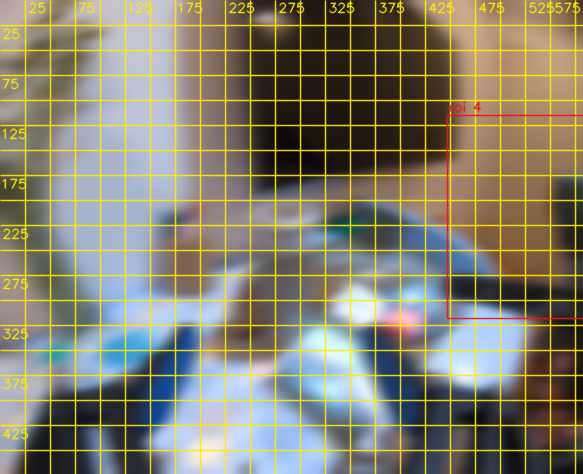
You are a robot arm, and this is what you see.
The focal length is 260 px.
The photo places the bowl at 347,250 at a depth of 501 mm.
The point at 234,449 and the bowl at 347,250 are 399 mm apart.
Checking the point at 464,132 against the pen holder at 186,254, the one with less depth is the pen holder at 186,254.
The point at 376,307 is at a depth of 371 mm.
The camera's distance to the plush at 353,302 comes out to 370 mm.
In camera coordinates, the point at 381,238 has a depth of 503 mm.
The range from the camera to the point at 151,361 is 77 mm.
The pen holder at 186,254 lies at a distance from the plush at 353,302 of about 277 mm.
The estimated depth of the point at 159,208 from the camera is 425 mm.
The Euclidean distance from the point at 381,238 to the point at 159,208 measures 434 mm.
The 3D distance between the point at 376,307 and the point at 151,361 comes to 353 mm.
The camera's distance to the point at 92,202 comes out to 336 mm.
